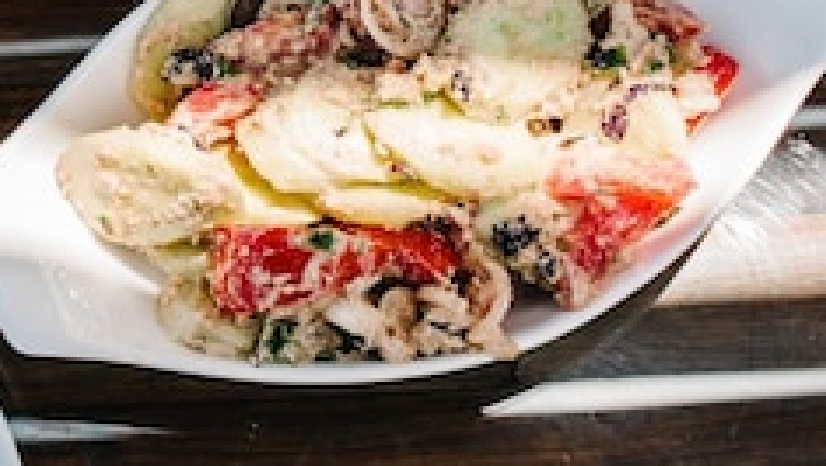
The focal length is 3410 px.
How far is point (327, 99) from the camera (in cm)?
89.1
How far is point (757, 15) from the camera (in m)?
0.907
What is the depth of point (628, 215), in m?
0.876
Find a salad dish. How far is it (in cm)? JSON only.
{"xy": [400, 148], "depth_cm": 88.2}
